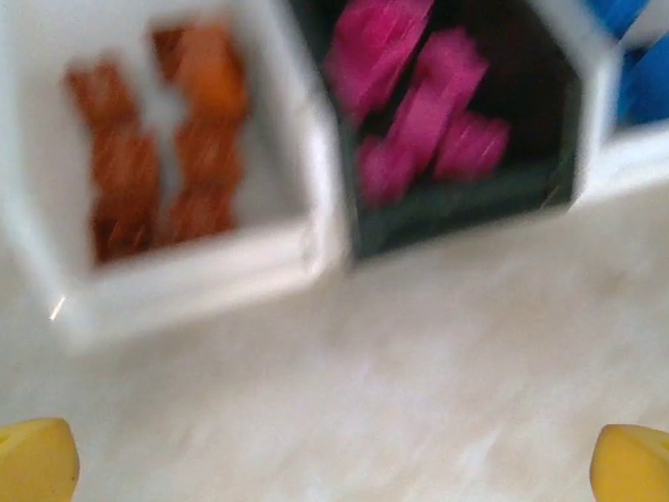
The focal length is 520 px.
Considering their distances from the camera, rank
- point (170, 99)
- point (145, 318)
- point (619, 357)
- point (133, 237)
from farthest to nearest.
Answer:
1. point (170, 99)
2. point (619, 357)
3. point (133, 237)
4. point (145, 318)

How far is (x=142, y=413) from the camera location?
0.23 m

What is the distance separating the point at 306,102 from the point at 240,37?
0.354 feet

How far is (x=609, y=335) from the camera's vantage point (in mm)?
262

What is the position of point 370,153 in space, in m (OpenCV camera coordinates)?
(0.018, -0.049, 0.263)

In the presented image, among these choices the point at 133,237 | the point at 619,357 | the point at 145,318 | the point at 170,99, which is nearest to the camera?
the point at 145,318

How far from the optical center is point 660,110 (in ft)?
0.95

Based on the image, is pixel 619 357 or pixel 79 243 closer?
pixel 79 243

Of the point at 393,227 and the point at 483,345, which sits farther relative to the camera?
the point at 483,345

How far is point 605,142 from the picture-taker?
0.25m

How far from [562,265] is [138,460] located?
0.23 meters

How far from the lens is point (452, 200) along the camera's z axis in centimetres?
23.8

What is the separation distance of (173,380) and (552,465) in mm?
177

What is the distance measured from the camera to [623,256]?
282 mm

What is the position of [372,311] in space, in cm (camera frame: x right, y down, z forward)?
(1.8, 3.0, 25.6)

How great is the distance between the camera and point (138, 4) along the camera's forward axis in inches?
10.72

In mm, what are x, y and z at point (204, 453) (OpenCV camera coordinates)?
(-56, 88, 222)

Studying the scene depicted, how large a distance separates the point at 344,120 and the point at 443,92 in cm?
10.1

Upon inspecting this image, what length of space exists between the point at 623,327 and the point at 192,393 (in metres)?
0.22

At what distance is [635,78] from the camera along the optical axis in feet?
0.98

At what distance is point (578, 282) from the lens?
0.27 m

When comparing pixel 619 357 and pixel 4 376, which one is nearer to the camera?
pixel 4 376

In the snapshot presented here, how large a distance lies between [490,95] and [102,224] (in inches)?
8.32
